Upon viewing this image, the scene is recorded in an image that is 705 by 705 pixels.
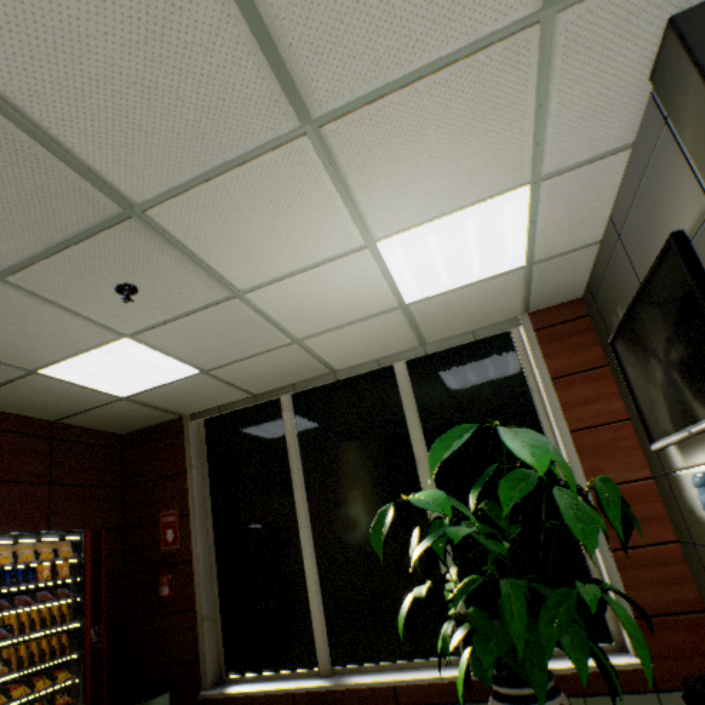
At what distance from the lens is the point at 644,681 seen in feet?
11.2

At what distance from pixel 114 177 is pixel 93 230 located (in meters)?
0.43

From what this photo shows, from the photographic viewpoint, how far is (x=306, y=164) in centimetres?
231

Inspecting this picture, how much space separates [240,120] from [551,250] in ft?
8.19

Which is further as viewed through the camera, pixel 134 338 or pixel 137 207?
pixel 134 338

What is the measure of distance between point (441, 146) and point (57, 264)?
2.20m

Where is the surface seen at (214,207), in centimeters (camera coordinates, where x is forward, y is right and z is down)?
(243, -73, -76)

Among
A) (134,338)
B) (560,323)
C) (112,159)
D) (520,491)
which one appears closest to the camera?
(112,159)

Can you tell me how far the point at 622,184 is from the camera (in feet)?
9.66

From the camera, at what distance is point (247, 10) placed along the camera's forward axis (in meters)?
1.65

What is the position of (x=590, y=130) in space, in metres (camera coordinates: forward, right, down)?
(2.52, 1.20, -1.12)

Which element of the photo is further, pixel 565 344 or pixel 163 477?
pixel 163 477

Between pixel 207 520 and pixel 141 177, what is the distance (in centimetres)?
412

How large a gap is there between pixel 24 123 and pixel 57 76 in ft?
0.94

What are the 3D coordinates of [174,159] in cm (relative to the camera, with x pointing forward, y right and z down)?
(211, -82, -87)

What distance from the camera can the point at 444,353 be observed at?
4.90 meters

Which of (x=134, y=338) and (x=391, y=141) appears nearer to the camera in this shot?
(x=391, y=141)

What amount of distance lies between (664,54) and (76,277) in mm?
3142

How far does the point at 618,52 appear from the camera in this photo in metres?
2.13

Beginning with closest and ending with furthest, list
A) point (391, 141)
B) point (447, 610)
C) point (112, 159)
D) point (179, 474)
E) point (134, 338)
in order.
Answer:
point (112, 159)
point (391, 141)
point (134, 338)
point (447, 610)
point (179, 474)

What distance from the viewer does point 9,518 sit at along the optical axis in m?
4.01

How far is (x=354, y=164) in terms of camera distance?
2.38 m

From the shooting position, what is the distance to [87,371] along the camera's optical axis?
3859mm
